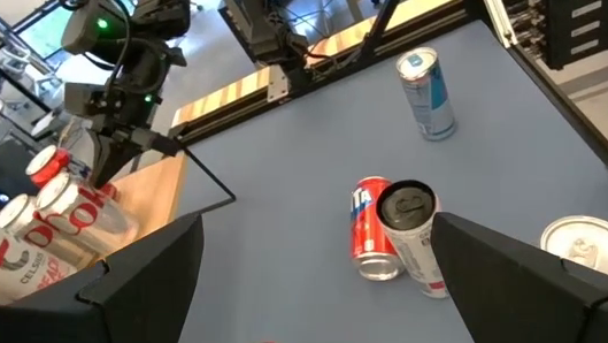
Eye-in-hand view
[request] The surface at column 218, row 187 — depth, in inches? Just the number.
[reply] 29.8
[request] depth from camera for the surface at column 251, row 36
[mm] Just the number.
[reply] 723
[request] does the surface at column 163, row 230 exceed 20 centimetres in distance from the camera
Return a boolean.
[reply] False
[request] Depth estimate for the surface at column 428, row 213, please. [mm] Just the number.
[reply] 325
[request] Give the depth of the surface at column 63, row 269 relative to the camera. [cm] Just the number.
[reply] 40.8
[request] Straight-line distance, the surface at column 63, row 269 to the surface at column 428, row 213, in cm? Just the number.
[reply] 39.7
